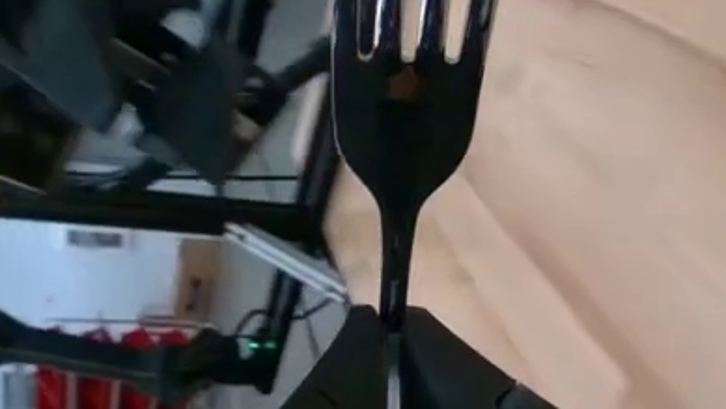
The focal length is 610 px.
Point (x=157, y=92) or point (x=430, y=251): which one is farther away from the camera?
Point (x=430, y=251)
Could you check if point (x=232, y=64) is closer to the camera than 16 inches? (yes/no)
Yes
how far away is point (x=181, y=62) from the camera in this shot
About 9.4 inches
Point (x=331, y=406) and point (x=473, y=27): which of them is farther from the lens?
Point (x=473, y=27)
